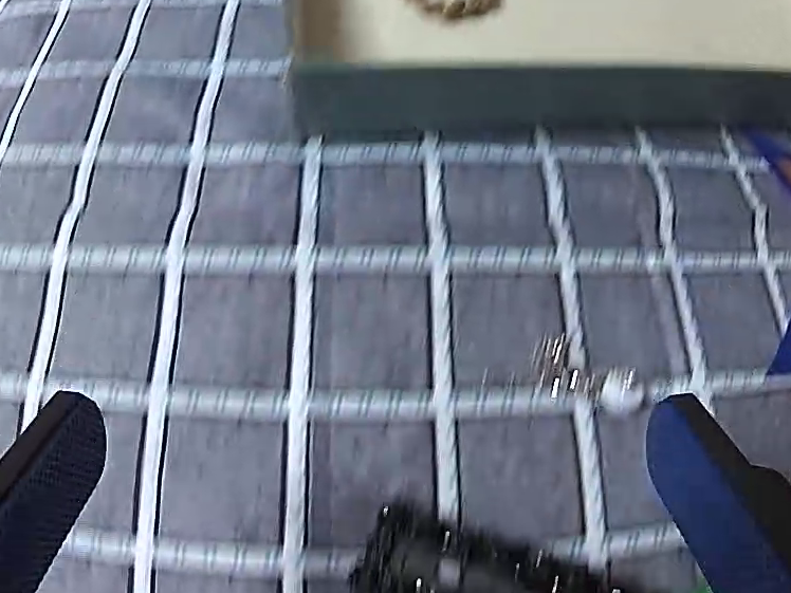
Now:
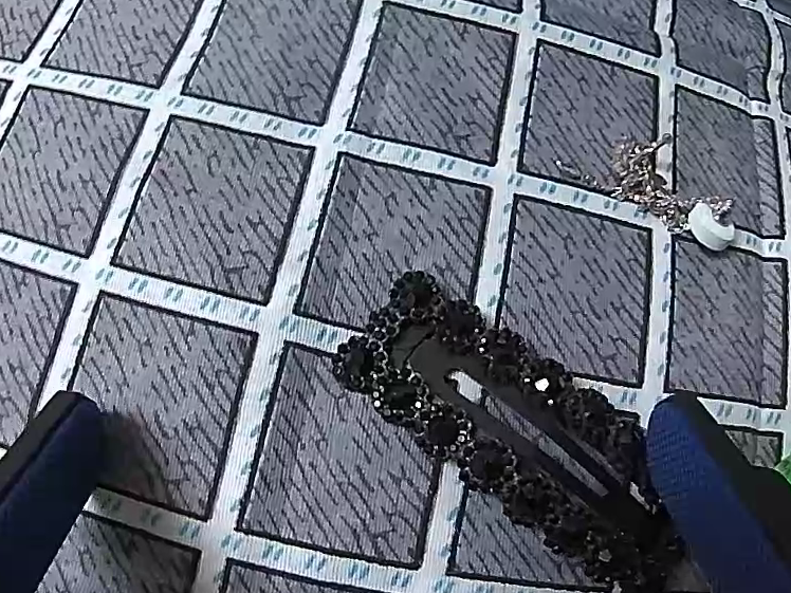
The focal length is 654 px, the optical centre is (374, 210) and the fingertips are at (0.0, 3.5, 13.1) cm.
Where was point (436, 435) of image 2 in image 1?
out of view
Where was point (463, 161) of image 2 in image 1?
[407, 396]
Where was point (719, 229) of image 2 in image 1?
[629, 397]
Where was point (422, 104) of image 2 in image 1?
[365, 352]
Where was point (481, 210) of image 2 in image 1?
[430, 435]
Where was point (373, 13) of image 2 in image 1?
[307, 282]
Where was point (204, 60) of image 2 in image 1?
[179, 353]
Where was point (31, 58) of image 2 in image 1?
[34, 371]
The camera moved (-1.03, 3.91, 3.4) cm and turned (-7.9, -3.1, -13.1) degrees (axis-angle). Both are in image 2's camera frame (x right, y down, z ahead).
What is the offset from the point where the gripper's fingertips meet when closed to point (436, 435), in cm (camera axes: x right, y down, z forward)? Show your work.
Same point in image 1: out of view, so can't triangulate
Depth by eye ≈ 11.7 cm
Right of the camera ≈ 1.2 cm
Down from the camera ≈ 4.2 cm
Offset = (right, down, depth) - fingertips = (1.2, 4.2, 11.7) - (0.0, 3.5, 13.1) = (1.2, 0.7, -1.4) cm
Between the fingers? yes
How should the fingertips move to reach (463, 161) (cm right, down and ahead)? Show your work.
Same point in image 1: (407, 396)
Lens distortion: small
With the camera's turn undone = (407, 396) rotated by (7.9, 3.1, 13.1) degrees = (409, 309)
Shift in y = 309 - 161 = 148 px
Pixels from centre = 309 - 210 = 99 px
Depth = (focal length × move down - pixels from centre × move ahead) / shift = (654 × 3.91 - 99 × 3.4) / 148 = (2557.14 - 336.6) / 148 = 2220.54 / 148 = 15.0 cm
Right of the camera = (x - centre x) × depth / focal length = (463 - 374) × 15.0 / 654 = 2.0 cm
Down from the camera = (y - centre y) × depth / focal length = (161 - 210) × 15.0 / 654 = -1.1 cm
Offset = (right, down, depth) - fingertips = (2.0, -1.1, 15.0) - (0.0, 3.5, 13.1) = (2.0, -4.6, 1.9) cm
Between the fingers? no
